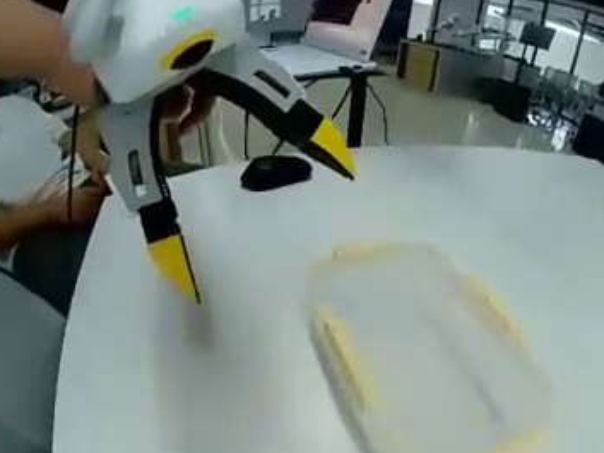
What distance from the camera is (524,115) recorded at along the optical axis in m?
3.767

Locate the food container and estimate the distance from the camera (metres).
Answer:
(428, 361), 0.263 metres

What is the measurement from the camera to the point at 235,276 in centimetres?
35.8

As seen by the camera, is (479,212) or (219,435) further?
(479,212)

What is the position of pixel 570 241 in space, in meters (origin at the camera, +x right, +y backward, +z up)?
(0.380, -0.417, 0.000)

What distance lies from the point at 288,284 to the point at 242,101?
18.2 centimetres

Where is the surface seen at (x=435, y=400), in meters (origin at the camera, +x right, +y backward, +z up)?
(0.099, -0.232, -0.128)

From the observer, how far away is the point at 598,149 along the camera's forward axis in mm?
2714

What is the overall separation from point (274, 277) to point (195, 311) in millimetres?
84

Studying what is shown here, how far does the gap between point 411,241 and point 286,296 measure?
16.2 cm

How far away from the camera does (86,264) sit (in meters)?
0.395

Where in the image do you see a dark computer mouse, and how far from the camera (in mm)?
[274,173], 506 mm

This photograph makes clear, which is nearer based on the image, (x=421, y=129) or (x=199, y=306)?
(x=199, y=306)

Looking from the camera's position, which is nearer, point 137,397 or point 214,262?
point 137,397

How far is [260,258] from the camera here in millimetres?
378

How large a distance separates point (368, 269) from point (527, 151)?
617mm

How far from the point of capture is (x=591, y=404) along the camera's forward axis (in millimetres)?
210

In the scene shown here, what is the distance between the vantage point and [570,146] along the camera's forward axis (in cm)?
334.3

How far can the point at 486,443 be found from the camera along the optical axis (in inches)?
7.79
